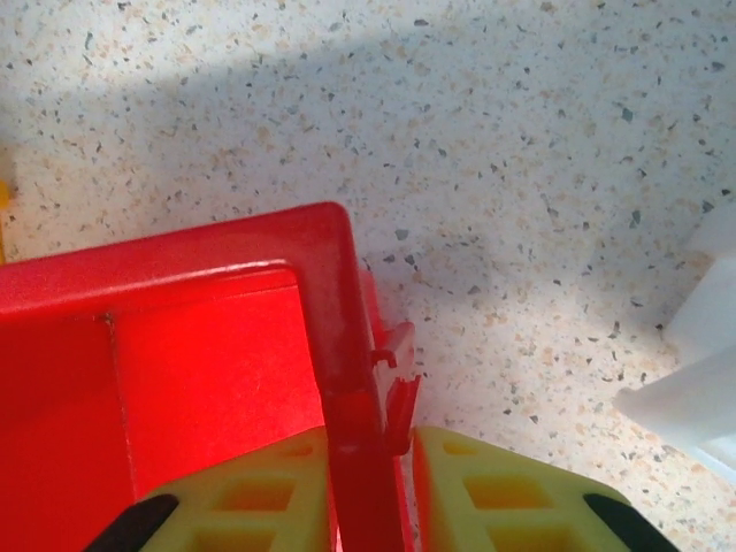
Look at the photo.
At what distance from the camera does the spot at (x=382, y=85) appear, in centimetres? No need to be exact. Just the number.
15

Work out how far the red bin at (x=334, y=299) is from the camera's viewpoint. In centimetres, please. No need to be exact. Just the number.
7

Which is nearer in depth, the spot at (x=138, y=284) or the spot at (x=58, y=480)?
spot at (x=138, y=284)

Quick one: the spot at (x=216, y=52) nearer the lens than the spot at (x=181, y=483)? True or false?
false

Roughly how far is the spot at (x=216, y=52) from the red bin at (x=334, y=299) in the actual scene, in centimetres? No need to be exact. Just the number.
13

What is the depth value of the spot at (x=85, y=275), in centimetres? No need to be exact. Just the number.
7

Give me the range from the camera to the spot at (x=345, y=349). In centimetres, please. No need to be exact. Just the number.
7

